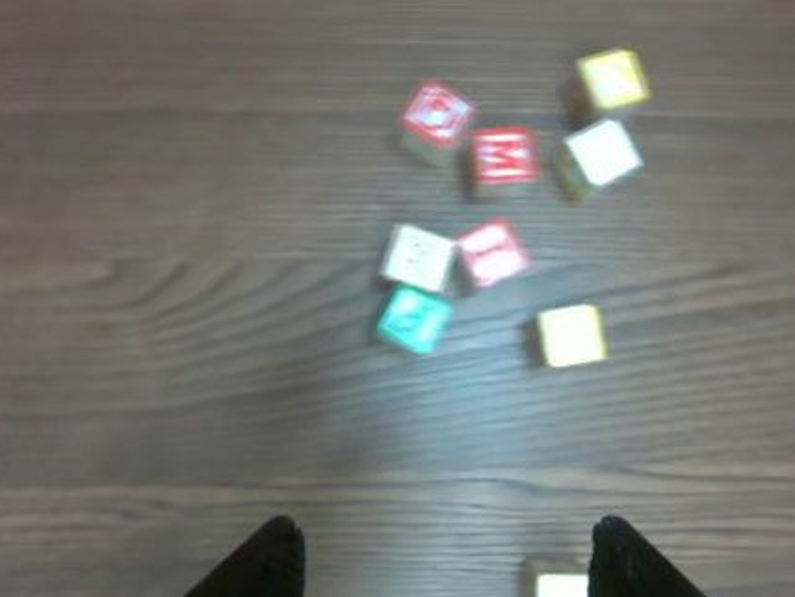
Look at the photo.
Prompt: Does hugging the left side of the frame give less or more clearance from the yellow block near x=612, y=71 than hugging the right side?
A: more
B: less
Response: A

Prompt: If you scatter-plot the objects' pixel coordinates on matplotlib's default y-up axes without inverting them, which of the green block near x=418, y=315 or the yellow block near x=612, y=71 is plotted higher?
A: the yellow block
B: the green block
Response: B

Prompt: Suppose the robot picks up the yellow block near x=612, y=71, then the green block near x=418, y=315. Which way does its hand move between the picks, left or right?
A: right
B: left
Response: B

